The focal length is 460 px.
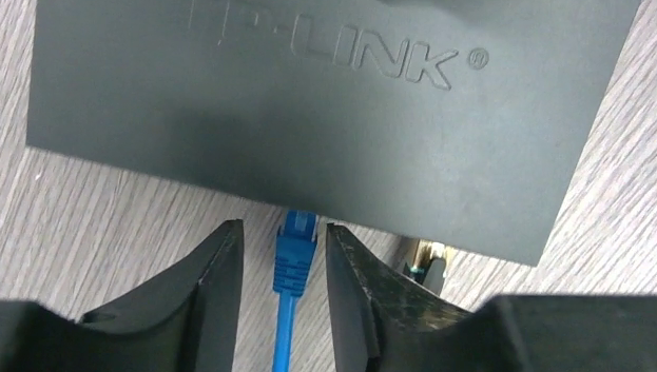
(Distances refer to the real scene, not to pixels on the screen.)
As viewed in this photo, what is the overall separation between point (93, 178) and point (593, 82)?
6.30 inches

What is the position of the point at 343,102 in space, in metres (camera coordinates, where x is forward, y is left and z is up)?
(0.127, -0.004, 0.023)

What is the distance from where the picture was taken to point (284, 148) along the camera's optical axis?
5.10 inches

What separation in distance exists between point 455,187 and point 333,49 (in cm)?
5.2

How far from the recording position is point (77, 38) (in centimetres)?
12.1

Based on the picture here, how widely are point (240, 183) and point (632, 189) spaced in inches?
5.11

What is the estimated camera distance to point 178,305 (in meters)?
0.078

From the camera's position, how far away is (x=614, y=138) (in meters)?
0.155

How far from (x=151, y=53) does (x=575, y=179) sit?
14.1 cm

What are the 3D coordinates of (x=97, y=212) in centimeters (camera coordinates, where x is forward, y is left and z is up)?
(16.1, 8.5, -1.0)

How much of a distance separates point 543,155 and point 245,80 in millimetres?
85

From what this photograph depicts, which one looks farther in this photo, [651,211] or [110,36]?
[651,211]

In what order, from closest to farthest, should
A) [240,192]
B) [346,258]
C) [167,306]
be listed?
1. [167,306]
2. [346,258]
3. [240,192]

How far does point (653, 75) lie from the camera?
15.0 centimetres

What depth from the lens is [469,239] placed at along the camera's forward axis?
0.138 m

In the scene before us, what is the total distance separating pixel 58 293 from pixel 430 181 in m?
0.145

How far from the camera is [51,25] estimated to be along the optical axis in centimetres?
12.0

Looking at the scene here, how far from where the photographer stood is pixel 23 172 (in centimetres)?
15.7

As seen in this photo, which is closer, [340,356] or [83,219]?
[340,356]

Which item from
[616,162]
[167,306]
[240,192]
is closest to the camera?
[167,306]

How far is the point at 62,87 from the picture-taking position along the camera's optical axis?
0.409 feet

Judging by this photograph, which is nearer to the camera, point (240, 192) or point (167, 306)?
point (167, 306)

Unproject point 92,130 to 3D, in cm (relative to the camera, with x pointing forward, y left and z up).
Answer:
(12.8, 6.9, 1.6)
